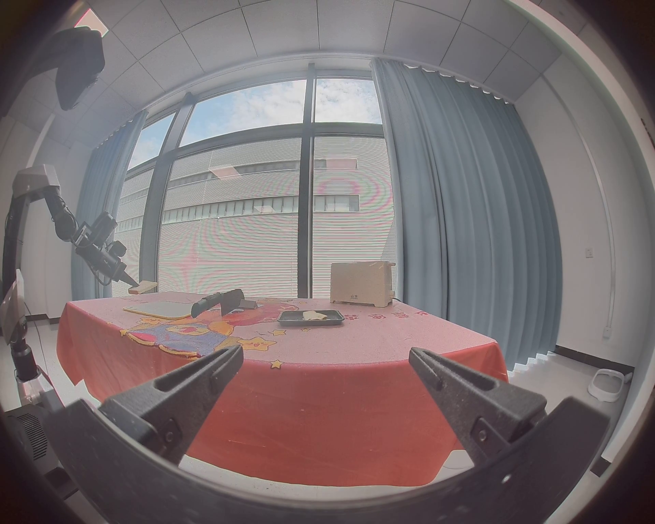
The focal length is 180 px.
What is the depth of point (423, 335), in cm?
30.6
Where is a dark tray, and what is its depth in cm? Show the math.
Location: (292, 319)
Edge pixels: (278, 318), (343, 317)
Span in the image = sqrt((343 - 278)^2 + (318 - 317)^2) = 65 px
Physical span ≈ 16.4 cm
Distance from the camera = focal length * physical span / span in the image = 180 * 16.4 / 65 = 45.4 cm
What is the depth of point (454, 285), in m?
0.923
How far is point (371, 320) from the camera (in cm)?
43.7
